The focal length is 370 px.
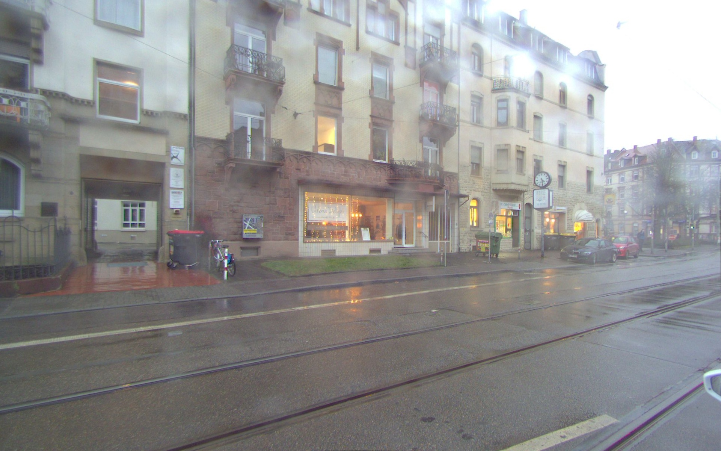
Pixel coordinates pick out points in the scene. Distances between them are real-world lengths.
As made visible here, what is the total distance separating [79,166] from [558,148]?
33468mm

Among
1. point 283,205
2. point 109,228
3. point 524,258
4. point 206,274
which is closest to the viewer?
point 206,274

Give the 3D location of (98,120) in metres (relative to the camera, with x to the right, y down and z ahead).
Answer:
(-9.60, -3.77, 13.42)

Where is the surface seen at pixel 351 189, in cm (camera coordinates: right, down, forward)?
(-66, -202, 1993)

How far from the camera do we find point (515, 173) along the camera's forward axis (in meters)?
26.7

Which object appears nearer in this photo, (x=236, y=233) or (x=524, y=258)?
(x=236, y=233)

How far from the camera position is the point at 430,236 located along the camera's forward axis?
2364 centimetres

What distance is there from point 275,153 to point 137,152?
5629mm

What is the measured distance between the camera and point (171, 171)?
14.8 meters

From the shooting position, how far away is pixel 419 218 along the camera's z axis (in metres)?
23.0

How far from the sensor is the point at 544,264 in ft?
61.0

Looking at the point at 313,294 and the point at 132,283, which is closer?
the point at 132,283

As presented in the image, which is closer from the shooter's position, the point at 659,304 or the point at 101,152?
the point at 659,304

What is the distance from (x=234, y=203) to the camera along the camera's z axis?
1643 centimetres

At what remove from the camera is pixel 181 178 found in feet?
49.4

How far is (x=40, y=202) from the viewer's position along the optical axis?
12.5 m

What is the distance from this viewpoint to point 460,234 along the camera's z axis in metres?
24.9

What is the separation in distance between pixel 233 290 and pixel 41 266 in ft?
16.7

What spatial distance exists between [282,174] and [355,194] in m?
4.63

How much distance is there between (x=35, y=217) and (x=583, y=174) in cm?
3910

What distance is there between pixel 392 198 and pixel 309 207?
593cm

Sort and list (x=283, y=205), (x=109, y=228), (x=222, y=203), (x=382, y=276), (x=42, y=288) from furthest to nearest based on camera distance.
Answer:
1. (x=109, y=228)
2. (x=283, y=205)
3. (x=222, y=203)
4. (x=382, y=276)
5. (x=42, y=288)

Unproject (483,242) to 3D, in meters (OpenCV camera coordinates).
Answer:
(7.00, 0.83, 21.56)
